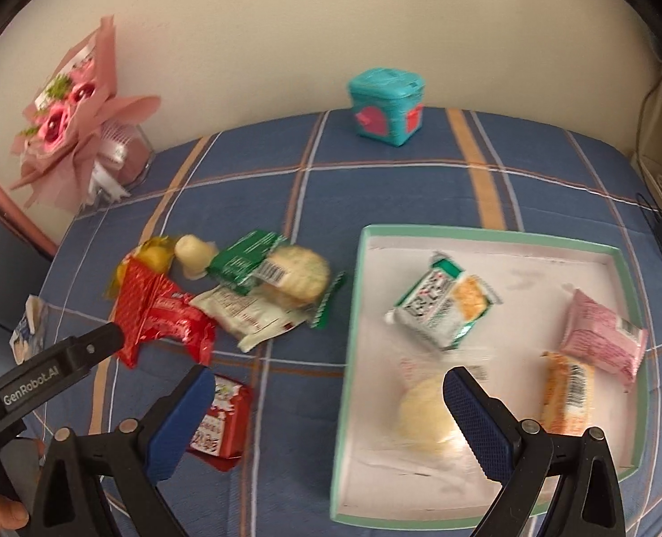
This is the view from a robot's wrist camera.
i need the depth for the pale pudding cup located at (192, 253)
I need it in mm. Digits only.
259
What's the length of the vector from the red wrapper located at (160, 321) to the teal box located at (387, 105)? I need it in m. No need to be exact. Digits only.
0.32
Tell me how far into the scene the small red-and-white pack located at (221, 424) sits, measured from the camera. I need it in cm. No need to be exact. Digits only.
17
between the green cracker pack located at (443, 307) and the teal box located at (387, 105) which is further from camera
teal box
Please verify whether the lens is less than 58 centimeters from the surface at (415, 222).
Yes
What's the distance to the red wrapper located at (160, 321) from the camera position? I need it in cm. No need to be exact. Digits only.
20
